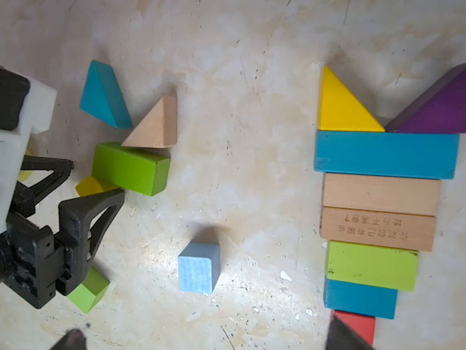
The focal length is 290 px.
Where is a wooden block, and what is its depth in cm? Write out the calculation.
Pixel: (380, 196)
Edge pixels: (380, 211), (383, 176)
Apparent size = sqrt((383 - 380)**2 + (211 - 176)**2) = 35 px
Physical size ~ 2.4 cm
Distance = focal length * physical size / apparent size = 290 * 2.4 / 35 = 19.9 cm
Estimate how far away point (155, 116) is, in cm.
23.7
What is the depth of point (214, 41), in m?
0.245
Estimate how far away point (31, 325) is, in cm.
34.8
